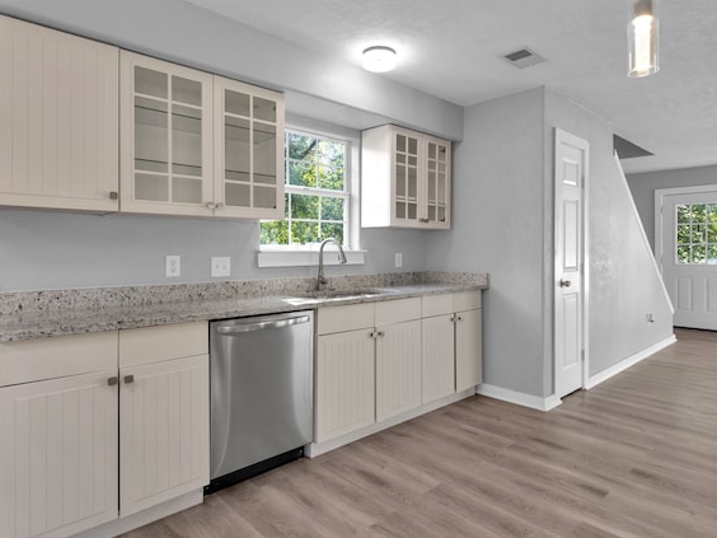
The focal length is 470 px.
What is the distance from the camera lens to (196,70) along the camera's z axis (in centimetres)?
244

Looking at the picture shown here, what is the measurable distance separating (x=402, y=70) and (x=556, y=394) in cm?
266

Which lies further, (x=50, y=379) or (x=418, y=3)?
(x=418, y=3)

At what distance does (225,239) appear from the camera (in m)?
2.90

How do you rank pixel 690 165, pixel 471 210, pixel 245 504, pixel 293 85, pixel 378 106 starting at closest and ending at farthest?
1. pixel 245 504
2. pixel 293 85
3. pixel 378 106
4. pixel 471 210
5. pixel 690 165

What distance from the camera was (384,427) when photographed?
3128mm

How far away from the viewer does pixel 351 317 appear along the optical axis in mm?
2841

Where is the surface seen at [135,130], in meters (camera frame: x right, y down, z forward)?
(-1.07, -0.67, 2.27)

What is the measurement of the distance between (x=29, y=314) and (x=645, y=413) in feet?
12.7

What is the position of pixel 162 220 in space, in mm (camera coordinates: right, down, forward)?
(-1089, -268, 2620)

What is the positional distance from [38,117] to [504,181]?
3.02 metres

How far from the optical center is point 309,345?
2.63 metres

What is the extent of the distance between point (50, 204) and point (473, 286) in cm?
282

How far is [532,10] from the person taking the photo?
2.38 m

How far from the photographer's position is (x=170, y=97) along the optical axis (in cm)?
236

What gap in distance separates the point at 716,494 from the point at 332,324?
212 centimetres

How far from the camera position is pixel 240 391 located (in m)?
2.34

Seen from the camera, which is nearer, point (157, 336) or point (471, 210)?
point (157, 336)

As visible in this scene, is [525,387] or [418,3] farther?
[525,387]

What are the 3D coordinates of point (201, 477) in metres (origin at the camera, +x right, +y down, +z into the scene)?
(-0.73, 0.97, 2.19)

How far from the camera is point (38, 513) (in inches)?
69.6

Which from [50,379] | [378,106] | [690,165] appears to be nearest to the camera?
[50,379]

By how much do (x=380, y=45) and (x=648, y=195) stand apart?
20.1 feet
